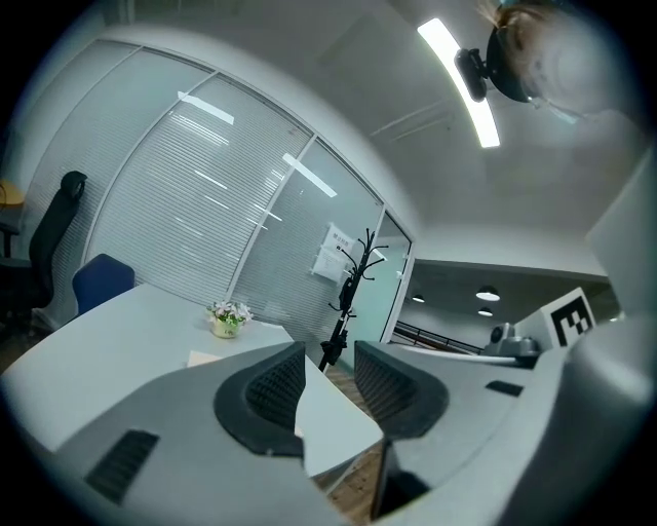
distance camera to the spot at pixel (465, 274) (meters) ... 4.240
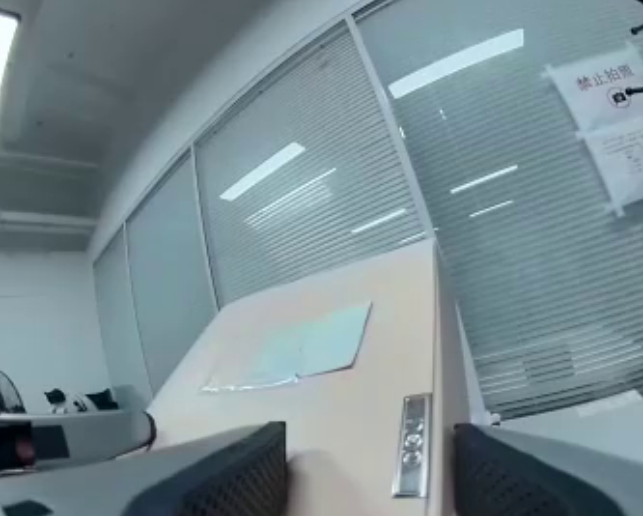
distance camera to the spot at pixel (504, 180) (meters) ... 0.713
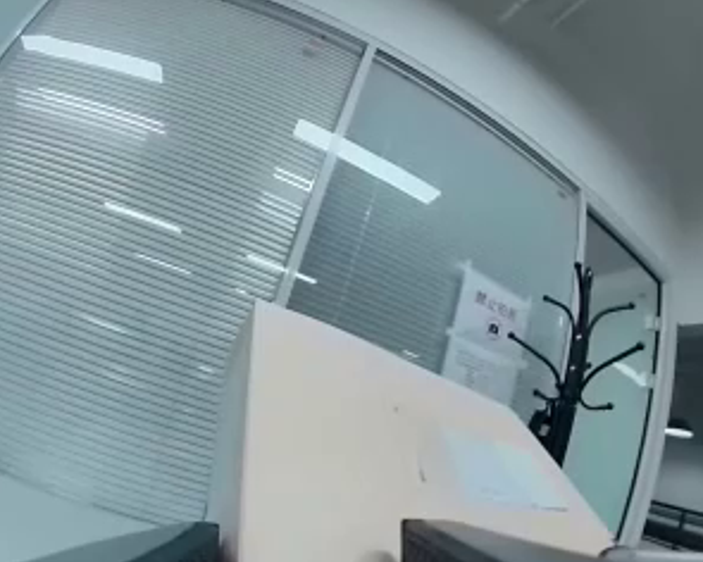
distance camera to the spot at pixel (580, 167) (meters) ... 1.541
